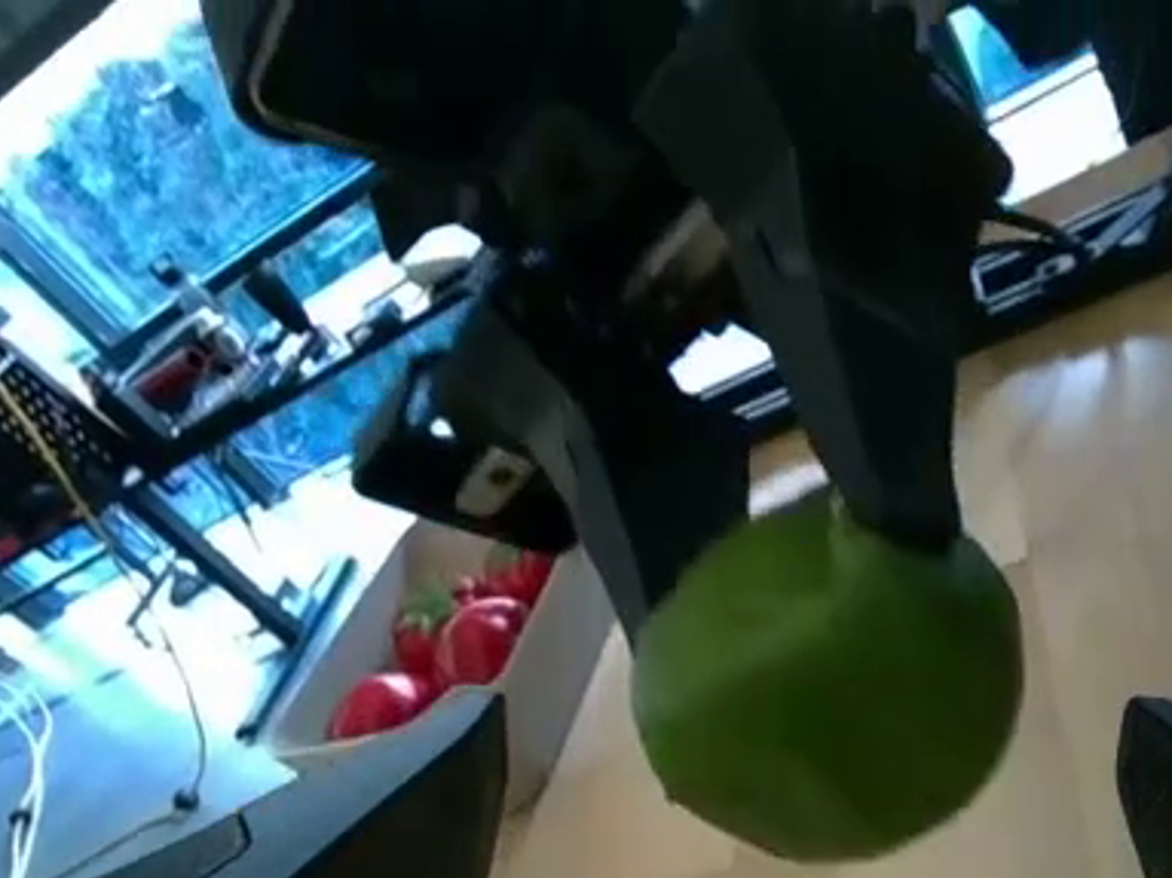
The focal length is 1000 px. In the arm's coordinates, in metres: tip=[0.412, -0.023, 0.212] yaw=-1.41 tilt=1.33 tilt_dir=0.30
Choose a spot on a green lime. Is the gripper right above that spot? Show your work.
Green lime: at (830, 647)
Where the gripper would land: (838, 752)
Offset right in the picture ≈ 0.004 m
Offset up in the picture ≈ 0.007 m
Picture right, in the arm's axes = (cos(yaw), sin(yaw)) = (cos(-1.41), sin(-1.41)) = (0.160, -0.987)
Picture up, in the arm's axes = (-sin(yaw), cos(yaw)) = (0.987, 0.160)
Move = offset right * picture right + offset up * picture up = 0.004 * (0.160, -0.987) + 0.007 * (0.987, 0.160) = (0.008, -0.003) m
Goal = tip + move = (0.412, -0.023) + (0.008, -0.003) = (0.420, -0.026) m
Distance to move = sqrt(0.008^2 + (-0.003)^2) = 0.009 m
Lined up (within 0.02 m)? 0.009 < 0.02, so yes
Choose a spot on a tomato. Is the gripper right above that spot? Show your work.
Tomato: at (390, 699)
Where the gripper would land: (838, 752)
Offset right in the picture ≈ -0.300 m
Offset up in the picture ≈ 0.296 m
Picture right, in the arm's axes = (cos(yaw), sin(yaw)) = (cos(-1.41), sin(-1.41)) = (0.160, -0.987)
Picture up, in the arm's axes = (-sin(yaw), cos(yaw)) = (0.987, 0.160)
Move = offset right * picture right + offset up * picture up = -0.300 * (0.160, -0.987) + 0.296 * (0.987, 0.160) = (0.244, 0.343) m
Goal = tip + move = (0.412, -0.023) + (0.244, 0.343) = (0.656, 0.320) m
Distance to move = sqrt(0.244^2 + 0.343^2) = 0.421 m
Lined up (within 0.02 m)? 0.421 >= 0.02, so no
